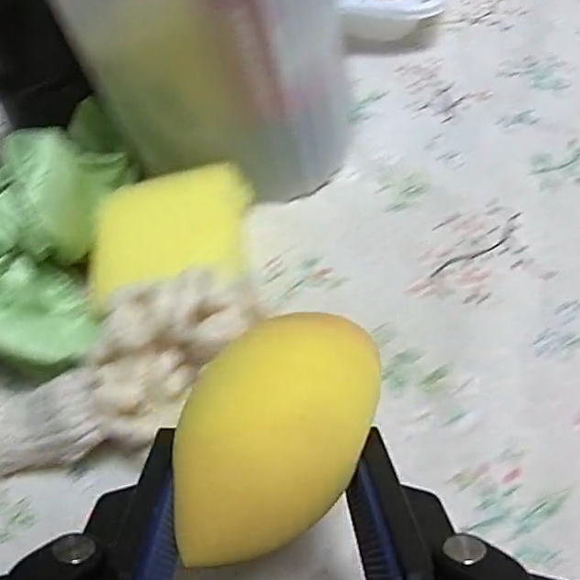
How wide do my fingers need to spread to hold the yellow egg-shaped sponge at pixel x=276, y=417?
3.6 centimetres
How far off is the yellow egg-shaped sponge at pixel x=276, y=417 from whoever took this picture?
10.1 centimetres
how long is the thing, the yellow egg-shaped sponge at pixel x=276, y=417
5.5 centimetres
